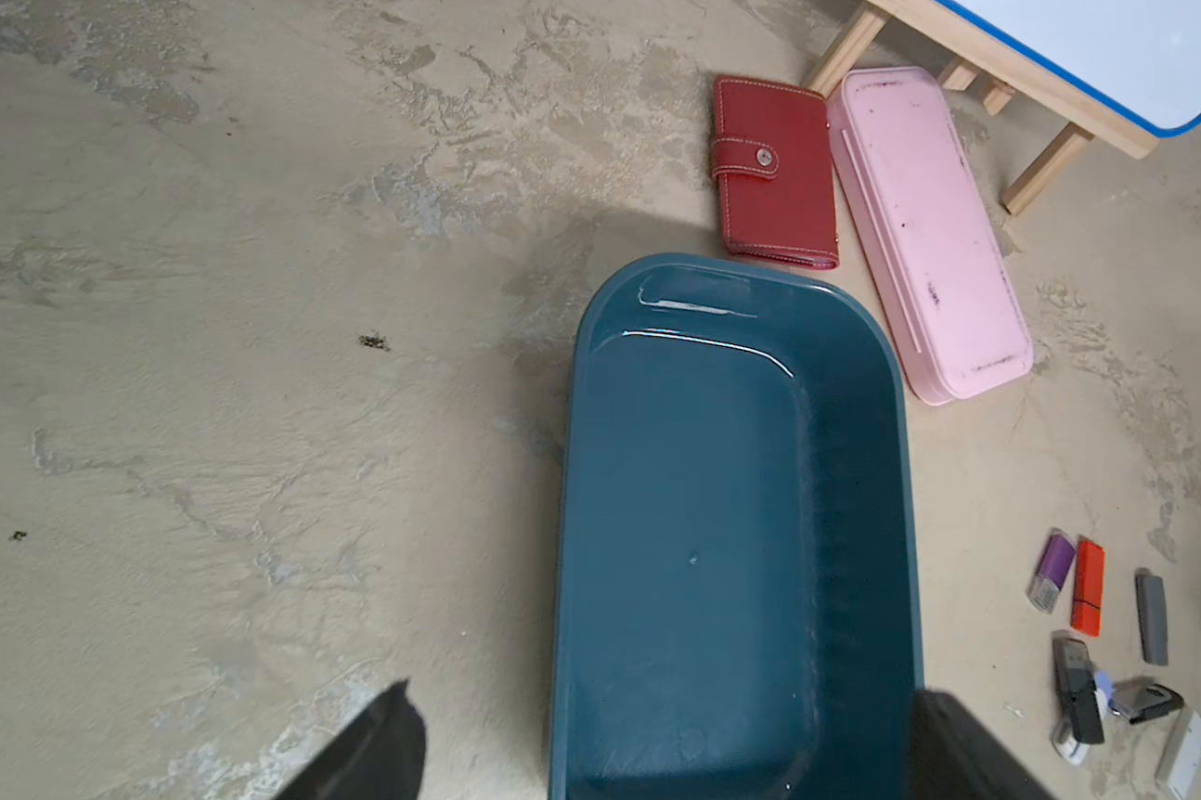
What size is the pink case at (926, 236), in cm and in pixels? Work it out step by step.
True span ≈ 19.9 cm
Endpoints: (868, 69), (980, 392)
Apparent span = √((980 - 868)² + (392 - 69)²) = 342 px
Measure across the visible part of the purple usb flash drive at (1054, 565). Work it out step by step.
True span ≈ 4.9 cm
Endpoints: (1036, 608), (1067, 537)
Apparent span = √((1067 - 1036)² + (608 - 537)²) = 77 px
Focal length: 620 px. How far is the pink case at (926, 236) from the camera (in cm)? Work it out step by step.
Depth = focal length × true span / apparent span = 620 × 19.9 / 342 = 36.1 cm
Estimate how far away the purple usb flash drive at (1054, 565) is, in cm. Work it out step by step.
Depth = focal length × true span / apparent span = 620 × 4.9 / 77 = 39.5 cm
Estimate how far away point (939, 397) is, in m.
0.38
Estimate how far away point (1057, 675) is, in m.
0.39
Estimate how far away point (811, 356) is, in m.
0.34
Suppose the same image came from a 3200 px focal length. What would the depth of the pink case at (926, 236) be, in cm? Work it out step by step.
Depth = focal length × true span / apparent span = 3200 × 19.9 / 342 = 186.2 cm
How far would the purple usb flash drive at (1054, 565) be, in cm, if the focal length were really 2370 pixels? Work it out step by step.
Depth = focal length × true span / apparent span = 2370 × 4.9 / 77 = 150.8 cm
